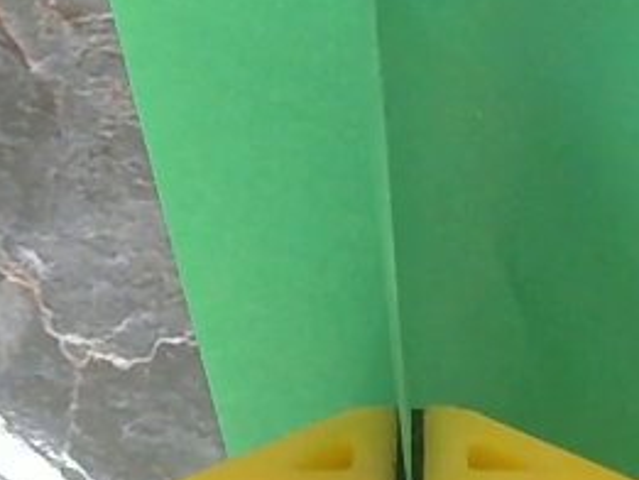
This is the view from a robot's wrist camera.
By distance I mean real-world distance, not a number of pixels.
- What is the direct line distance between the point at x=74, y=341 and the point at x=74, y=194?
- 1.7 cm
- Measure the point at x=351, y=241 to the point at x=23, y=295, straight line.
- 4.0 cm
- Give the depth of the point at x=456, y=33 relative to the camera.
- 10.3 cm
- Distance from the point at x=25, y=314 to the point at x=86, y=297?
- 0.8 cm
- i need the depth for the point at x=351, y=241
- 10.7 cm
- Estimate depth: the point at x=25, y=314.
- 11.8 cm
